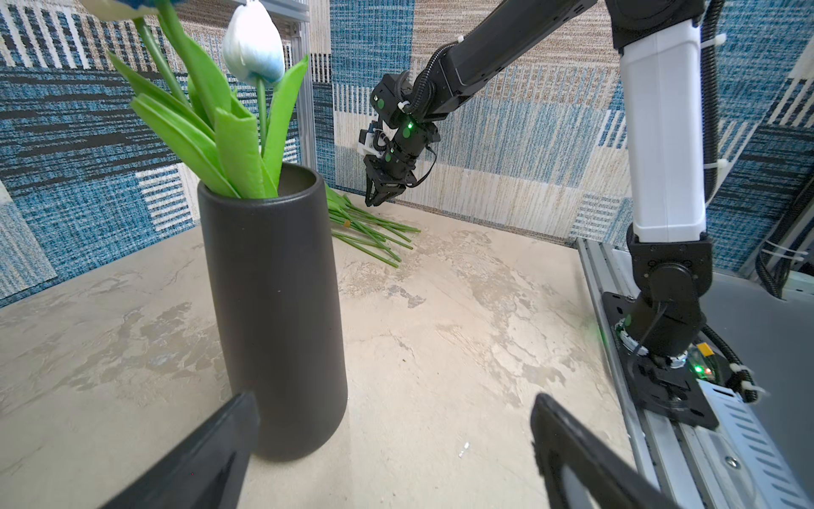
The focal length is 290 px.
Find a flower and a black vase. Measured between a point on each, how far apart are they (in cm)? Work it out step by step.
Flower: pixel (252, 45), depth ≈ 16.4 cm
Black vase: pixel (267, 239), depth ≈ 15.2 cm
Offset in the image plane ≈ 10.5 cm
Depth offset = 16.4 - 15.2 = 1.2 cm
Straight-line distance = √(offset in the image plane² + depth offset²) = √(10.5² + 1.2²) = 10.6 cm
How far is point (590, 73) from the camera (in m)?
0.517
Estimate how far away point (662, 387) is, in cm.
31.7
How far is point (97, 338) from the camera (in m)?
0.328
